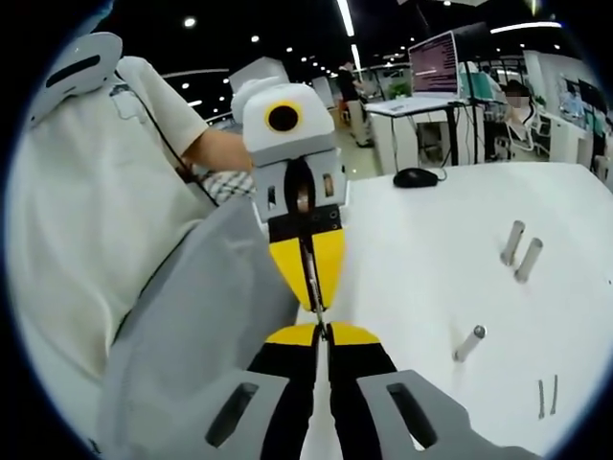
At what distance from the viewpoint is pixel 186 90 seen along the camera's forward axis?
2.931 meters

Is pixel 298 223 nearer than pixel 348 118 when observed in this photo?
Yes

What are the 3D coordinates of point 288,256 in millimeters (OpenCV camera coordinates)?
(-17, 13, 123)

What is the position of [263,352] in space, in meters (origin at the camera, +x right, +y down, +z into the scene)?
(-0.021, 0.048, 0.070)

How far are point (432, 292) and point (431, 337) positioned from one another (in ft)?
0.204

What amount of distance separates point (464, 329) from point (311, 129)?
25.2 centimetres

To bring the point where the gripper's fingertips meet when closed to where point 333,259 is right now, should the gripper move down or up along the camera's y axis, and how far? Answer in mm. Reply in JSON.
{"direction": "up", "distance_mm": 47}

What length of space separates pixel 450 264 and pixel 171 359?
1.220 feet

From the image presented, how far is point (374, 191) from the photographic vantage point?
0.462m

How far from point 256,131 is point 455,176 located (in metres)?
0.477

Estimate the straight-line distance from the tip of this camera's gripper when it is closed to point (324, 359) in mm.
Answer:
107

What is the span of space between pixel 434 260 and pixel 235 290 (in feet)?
0.910

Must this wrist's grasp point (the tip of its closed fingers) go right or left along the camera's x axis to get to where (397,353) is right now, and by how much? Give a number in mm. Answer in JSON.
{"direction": "right", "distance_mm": 82}

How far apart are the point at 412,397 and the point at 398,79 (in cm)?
549.8

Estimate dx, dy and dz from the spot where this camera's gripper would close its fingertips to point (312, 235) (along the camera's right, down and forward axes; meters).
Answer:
(-0.006, -0.061, 0.001)

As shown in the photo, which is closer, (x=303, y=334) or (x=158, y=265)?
(x=303, y=334)

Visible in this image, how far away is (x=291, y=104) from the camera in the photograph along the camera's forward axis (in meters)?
0.124

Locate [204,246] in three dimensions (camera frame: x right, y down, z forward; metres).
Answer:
(-0.140, 0.015, 0.227)

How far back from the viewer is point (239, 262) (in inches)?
10.30

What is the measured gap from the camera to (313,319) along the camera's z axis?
0.246m

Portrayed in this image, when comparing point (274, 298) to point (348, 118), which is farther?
point (348, 118)

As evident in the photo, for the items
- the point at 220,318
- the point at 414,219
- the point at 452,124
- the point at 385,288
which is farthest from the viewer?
the point at 452,124

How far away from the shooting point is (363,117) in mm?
3081

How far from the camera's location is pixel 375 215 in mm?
383

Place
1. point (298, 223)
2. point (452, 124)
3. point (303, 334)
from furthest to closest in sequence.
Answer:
point (452, 124)
point (298, 223)
point (303, 334)

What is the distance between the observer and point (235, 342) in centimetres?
21.6

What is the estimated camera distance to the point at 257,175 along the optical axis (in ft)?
0.541
